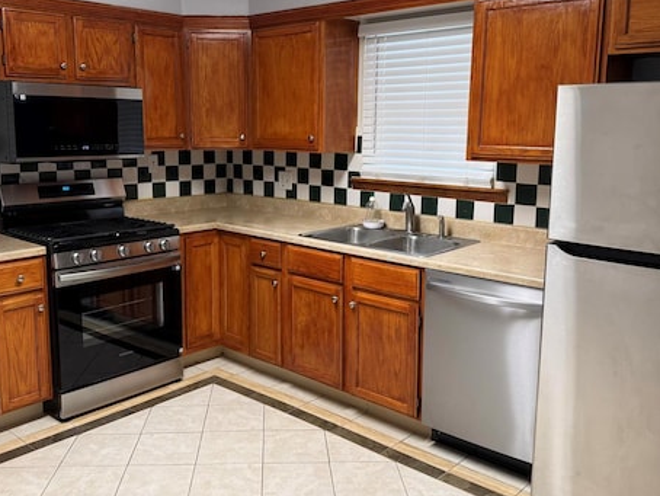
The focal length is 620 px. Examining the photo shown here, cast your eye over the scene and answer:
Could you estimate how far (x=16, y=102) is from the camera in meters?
3.04

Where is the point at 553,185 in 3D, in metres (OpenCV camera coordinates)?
(0.79, -0.22, 2.25)

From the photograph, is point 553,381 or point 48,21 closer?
point 553,381

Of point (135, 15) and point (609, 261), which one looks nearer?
point (609, 261)

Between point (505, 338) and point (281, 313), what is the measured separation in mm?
1369

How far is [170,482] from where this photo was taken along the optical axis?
2705mm

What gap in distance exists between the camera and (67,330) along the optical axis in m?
3.15

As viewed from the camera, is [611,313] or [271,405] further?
[271,405]

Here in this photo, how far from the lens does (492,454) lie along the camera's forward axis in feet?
9.58

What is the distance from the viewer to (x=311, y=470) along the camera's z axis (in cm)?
283

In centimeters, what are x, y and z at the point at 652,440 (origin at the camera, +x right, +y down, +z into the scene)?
(106, 63, 216)

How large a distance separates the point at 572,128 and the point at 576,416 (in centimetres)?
102

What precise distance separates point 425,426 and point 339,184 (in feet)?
5.15

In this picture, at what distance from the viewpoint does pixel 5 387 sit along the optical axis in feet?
9.83

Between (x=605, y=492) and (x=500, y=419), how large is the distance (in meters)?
0.55

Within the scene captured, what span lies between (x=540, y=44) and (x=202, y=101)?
2.09 m

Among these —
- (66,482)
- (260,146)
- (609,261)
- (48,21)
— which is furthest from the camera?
(260,146)

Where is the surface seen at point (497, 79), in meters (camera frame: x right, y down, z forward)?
(0.77, -0.78, 2.89)

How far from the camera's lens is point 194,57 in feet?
12.7

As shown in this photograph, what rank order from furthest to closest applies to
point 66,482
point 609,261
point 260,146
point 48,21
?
point 260,146, point 48,21, point 66,482, point 609,261

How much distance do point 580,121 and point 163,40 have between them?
2608mm

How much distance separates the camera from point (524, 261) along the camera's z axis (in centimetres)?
290

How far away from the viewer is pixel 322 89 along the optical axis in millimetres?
3617
